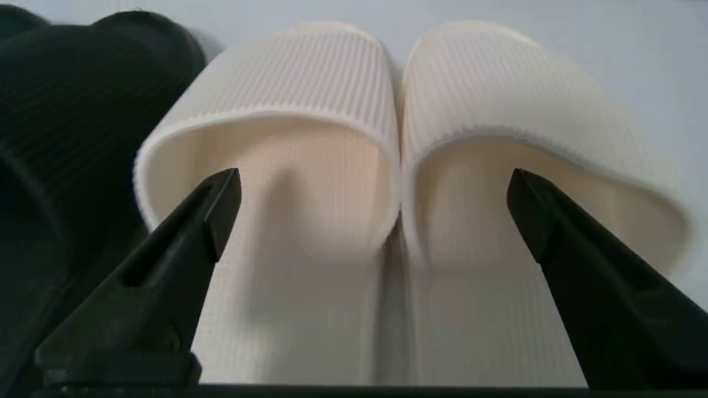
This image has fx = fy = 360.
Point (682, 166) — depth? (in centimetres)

17.7

